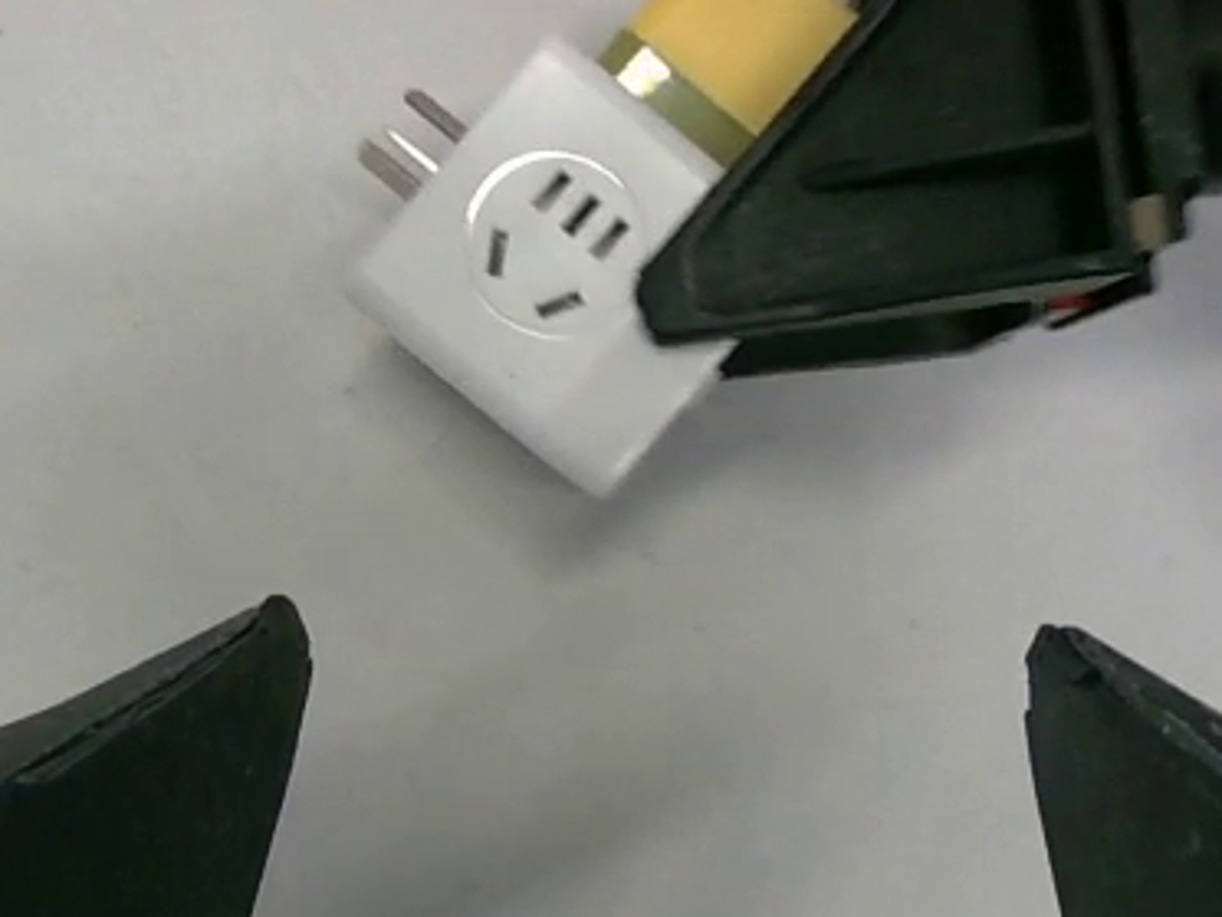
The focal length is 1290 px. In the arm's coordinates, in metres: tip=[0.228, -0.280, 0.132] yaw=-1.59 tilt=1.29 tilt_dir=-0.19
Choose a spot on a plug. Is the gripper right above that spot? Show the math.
Plug: at (504, 274)
Where the gripper would land: (368, 776)
Offset right in the picture ≈ -0.002 m
Offset up in the picture ≈ 0.076 m
Picture right, in the arm's axes = (cos(yaw), sin(yaw)) = (cos(-1.59), sin(-1.59)) = (-0.019, -1.000)
Picture up, in the arm's axes = (-sin(yaw), cos(yaw)) = (1.000, -0.019)
Move = offset right × picture right + offset up × picture up = -0.002 × (-0.019, -1.000) + 0.076 × (1.000, -0.019) = (0.076, 0.001) m
New position = tip + move = (0.228, -0.280) + (0.076, 0.001) = (0.304, -0.279) m
Distance to move = √(0.076² + 0.001²) = 0.076 m
Lined up (within 0.02 m)? 0.076 ≥ 0.02, so no
